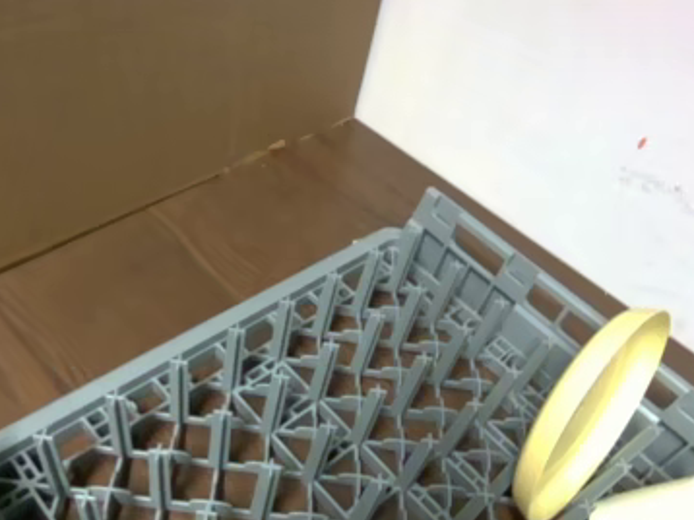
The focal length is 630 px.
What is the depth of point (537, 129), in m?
0.699
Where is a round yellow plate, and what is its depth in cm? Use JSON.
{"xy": [565, 418], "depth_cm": 40.1}
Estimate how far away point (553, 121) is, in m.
0.683
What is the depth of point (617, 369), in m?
0.507
